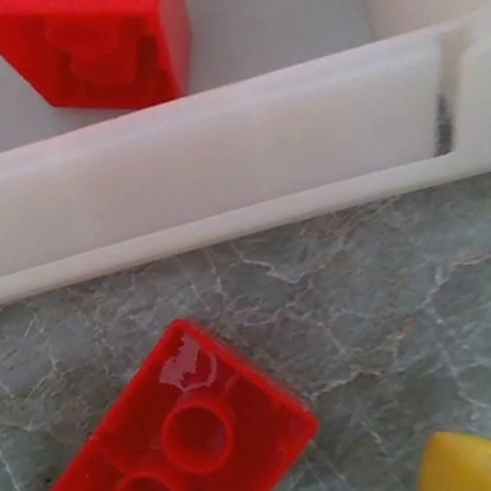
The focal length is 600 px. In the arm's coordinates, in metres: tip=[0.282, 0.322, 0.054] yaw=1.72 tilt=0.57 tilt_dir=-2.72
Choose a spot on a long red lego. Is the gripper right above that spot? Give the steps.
Long red lego: at (201, 433)
Where the gripper would land: (188, 438)
Gap right in the image ≈ 0.002 m
Gap up in the image ≈ 0.001 m
Image right, in the arm's axes = (cos(yaw), sin(yaw)) = (cos(1.72), sin(1.72)) = (-0.149, 0.989)
Image up, in the arm's axes = (-sin(yaw), cos(yaw)) = (-0.989, -0.149)
Move = gap right × image right + gap up × image up = 0.002 × (-0.149, 0.989) + 0.001 × (-0.989, -0.149) = (-0.001, 0.002) m
New position = tip + move = (0.282, 0.322) + (-0.001, 0.002) = (0.281, 0.324) m
Distance to move = √((-0.001)² + 0.002²) = 0.002 m
Lined up (within 0.02 m)? 0.002 < 0.02, so yes
